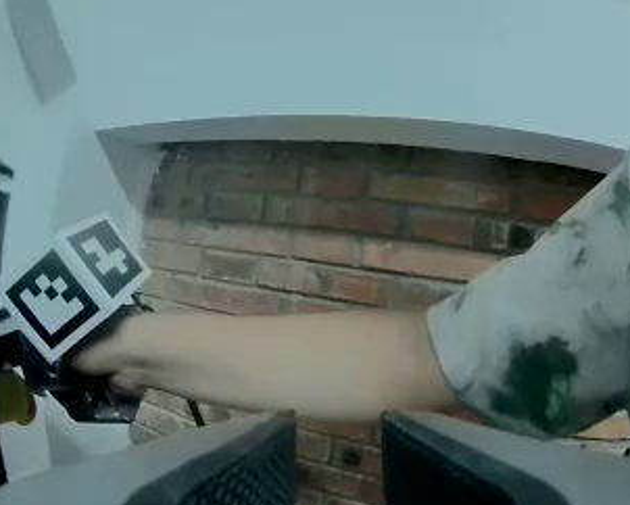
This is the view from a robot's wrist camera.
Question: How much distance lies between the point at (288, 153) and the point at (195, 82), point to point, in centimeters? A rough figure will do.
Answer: 20 cm

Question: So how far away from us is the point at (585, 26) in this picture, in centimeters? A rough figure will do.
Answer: 29 cm

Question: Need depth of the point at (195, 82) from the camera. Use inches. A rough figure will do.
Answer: 17 in

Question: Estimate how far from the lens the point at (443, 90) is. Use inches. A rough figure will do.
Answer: 13 in

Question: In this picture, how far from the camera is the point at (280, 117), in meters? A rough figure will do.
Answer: 0.42 m

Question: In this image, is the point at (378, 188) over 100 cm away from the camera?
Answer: no

